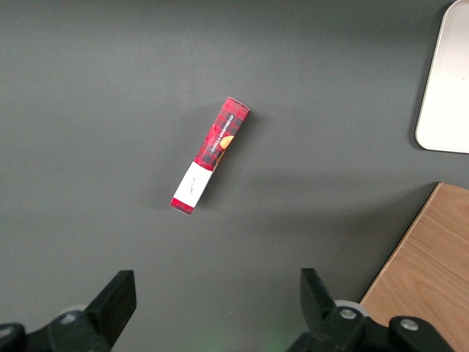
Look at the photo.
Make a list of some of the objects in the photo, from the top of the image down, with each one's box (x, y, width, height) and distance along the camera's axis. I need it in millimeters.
white plastic tray: [416, 0, 53, 153], 539 mm
red plaid box: [170, 98, 79, 117], 446 mm

